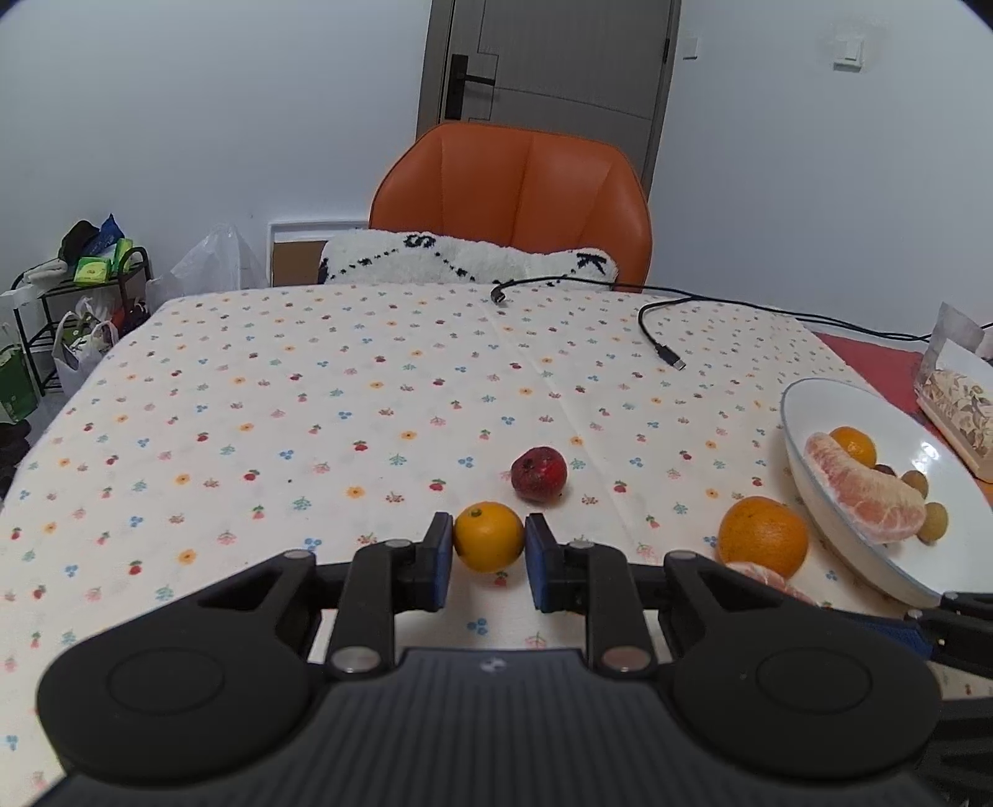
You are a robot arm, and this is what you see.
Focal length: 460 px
- In the picture, would the small red fruit located at (539, 472) be moved right or left to get to the peeled pomelo segment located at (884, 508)?
- right
- Check this for me: is the small red fruit located at (539, 472) narrower than 2 in?
- yes
